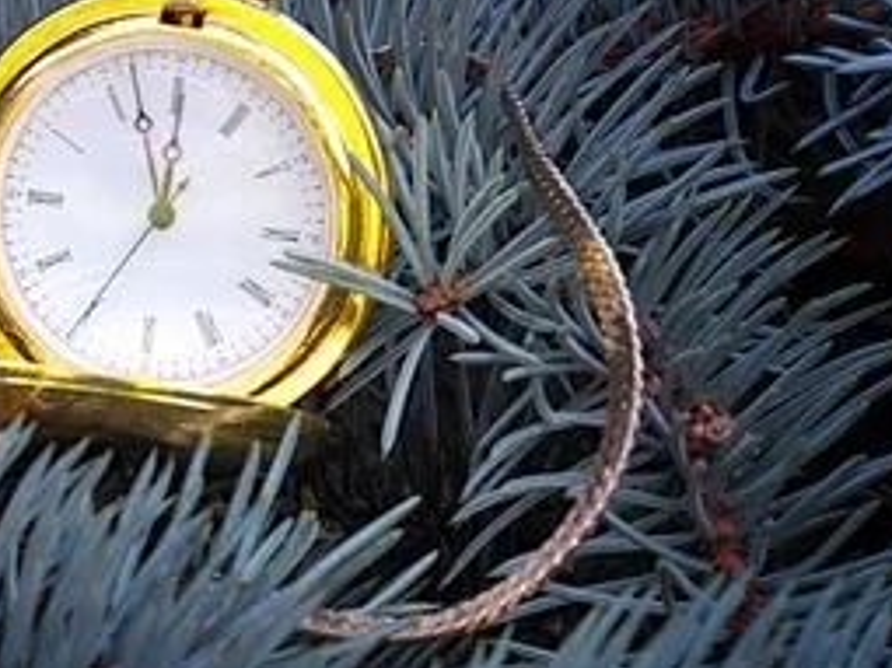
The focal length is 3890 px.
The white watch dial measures 1.5 inches across.
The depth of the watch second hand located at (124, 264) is 16.5 inches.
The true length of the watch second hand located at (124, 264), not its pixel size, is 0.8 inches.
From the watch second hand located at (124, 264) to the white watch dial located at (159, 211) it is 0.3 inches.
